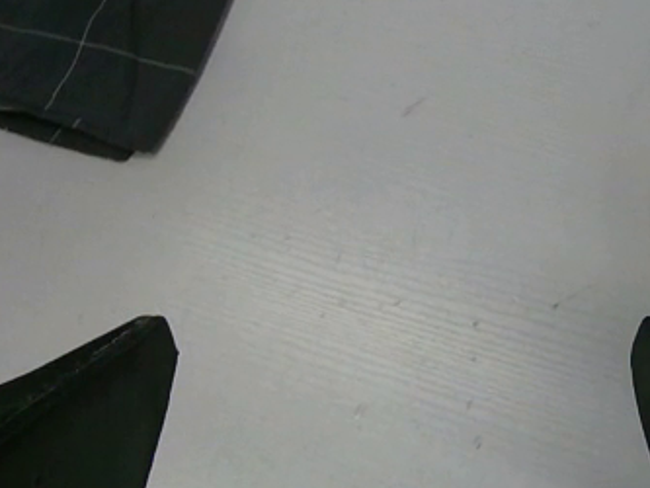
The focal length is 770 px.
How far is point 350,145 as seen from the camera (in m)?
0.376

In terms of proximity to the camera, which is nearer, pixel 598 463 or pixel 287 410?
pixel 598 463

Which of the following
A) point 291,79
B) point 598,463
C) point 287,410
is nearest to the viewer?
point 598,463

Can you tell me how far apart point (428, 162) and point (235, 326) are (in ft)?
0.390

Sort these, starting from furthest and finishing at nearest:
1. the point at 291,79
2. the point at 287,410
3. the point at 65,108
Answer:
the point at 65,108
the point at 291,79
the point at 287,410

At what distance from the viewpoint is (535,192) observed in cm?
34.7

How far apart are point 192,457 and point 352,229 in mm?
126

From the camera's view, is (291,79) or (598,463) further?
(291,79)

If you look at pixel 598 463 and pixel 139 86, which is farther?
pixel 139 86

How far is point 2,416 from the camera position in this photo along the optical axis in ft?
0.320

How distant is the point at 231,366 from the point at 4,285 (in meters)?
0.130

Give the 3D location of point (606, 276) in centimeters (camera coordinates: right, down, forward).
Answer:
(12.3, 1.4, 32.8)

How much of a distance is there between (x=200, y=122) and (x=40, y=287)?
0.376 ft

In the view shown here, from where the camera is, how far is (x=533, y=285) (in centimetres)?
33.5

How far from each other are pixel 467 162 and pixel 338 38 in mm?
98

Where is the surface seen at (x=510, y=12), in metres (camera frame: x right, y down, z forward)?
(0.093, -0.116, 0.375)

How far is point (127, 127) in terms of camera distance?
0.408m

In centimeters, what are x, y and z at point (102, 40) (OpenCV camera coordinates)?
(-11.9, -11.0, 42.2)

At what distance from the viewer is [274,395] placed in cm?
35.1

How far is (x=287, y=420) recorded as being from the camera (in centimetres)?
34.6

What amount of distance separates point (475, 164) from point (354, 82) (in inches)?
3.00

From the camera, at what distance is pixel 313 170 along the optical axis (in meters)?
0.377

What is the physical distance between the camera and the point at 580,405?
0.317m
